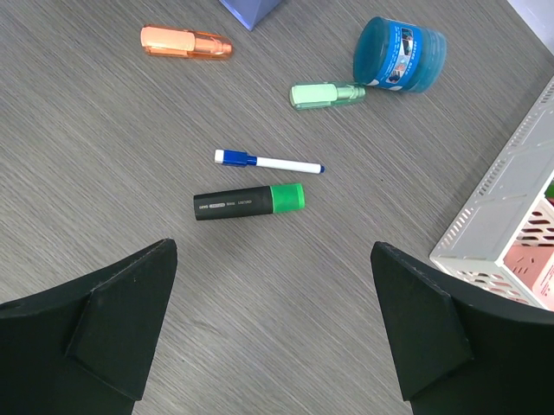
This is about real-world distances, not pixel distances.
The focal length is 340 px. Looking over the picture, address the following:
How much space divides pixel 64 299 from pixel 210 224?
0.804 ft

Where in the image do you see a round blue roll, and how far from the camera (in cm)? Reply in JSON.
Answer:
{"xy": [400, 56], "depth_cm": 32.4}

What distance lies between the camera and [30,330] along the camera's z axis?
0.063m

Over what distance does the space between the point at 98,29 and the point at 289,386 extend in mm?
387

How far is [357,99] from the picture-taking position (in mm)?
370

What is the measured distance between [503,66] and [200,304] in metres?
0.470

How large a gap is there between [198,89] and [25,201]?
18.4 cm

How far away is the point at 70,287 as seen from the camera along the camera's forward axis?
0.090m

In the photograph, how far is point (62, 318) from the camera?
7.2 centimetres

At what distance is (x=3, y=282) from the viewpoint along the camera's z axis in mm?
278

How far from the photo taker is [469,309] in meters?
0.074

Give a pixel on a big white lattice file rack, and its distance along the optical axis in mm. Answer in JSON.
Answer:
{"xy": [506, 217], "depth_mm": 321}

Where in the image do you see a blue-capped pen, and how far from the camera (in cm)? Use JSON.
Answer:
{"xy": [269, 161], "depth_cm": 33.6}

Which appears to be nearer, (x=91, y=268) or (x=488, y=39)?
(x=91, y=268)

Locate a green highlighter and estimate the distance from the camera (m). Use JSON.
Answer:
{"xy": [249, 203], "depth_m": 0.319}

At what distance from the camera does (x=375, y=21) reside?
337mm

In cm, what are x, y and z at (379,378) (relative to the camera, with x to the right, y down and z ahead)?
(10.5, 17.8, 35.0)

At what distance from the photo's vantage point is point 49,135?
29.8 centimetres

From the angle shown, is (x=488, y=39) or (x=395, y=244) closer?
(x=395, y=244)

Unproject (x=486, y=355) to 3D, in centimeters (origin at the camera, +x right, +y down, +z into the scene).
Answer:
(4.2, 3.0, 6.7)

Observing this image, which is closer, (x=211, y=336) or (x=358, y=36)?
(x=211, y=336)
